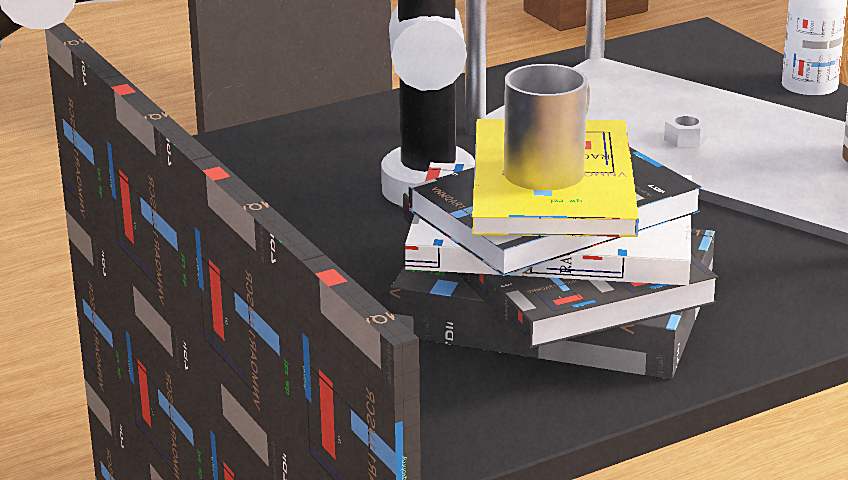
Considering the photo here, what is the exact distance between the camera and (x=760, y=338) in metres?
1.531

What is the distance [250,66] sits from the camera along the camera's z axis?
3.233 m

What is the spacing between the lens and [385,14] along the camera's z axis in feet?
10.931

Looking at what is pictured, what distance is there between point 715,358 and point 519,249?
7.89 inches

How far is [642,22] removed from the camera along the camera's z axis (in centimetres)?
388.9

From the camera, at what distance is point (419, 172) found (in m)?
1.742

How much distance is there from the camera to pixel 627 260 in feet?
4.796

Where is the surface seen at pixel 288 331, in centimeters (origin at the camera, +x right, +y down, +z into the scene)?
(-10.5, 7.1, 141.0)

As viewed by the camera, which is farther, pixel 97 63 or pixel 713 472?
pixel 713 472

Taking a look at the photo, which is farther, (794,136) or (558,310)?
(794,136)

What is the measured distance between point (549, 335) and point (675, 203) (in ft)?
0.561

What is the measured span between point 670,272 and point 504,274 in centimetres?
13.7

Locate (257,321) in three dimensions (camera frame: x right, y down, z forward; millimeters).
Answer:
(-134, 65, 1464)

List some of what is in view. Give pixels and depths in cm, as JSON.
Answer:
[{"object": "mug", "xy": [545, 126], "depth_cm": 145.1}]

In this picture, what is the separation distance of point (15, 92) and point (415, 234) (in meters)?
2.250

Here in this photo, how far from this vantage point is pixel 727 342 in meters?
1.526

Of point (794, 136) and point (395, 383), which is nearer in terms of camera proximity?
point (395, 383)

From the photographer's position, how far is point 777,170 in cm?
179.3
